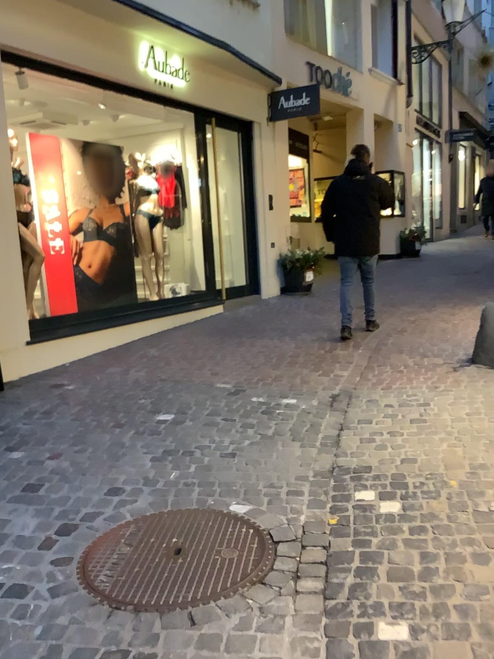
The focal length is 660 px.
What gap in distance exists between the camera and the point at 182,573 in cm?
234

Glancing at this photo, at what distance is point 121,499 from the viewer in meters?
2.95

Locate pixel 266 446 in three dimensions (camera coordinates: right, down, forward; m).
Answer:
(0.10, 0.63, 3.52)

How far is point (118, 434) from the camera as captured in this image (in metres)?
3.78

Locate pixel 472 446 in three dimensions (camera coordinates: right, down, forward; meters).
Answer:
(1.14, 0.59, 3.29)

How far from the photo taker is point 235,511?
279 cm

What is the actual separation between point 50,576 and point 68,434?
59.1 inches

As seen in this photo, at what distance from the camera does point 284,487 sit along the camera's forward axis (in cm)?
302

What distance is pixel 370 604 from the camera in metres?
2.09

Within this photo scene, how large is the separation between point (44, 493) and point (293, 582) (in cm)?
135

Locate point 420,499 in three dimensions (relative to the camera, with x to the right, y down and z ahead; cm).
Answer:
(74, 72, 278)

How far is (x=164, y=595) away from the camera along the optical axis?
221 centimetres

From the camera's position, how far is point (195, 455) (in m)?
3.43

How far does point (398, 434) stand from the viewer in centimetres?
358
